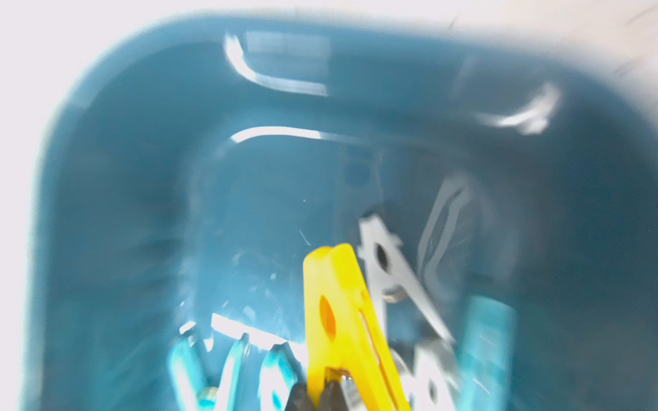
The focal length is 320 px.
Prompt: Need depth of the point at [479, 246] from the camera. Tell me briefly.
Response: It's roughly 13.4 centimetres from the lens.

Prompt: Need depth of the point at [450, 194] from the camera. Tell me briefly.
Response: The depth is 13.3 centimetres.

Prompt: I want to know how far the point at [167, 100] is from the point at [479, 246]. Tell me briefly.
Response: Close to 12.5 centimetres.

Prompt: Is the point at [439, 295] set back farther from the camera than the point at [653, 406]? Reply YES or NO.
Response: YES

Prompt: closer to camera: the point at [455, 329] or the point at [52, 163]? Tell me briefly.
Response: The point at [52, 163], it seems.

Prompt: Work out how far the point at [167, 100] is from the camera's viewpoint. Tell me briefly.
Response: Its depth is about 9.5 centimetres.

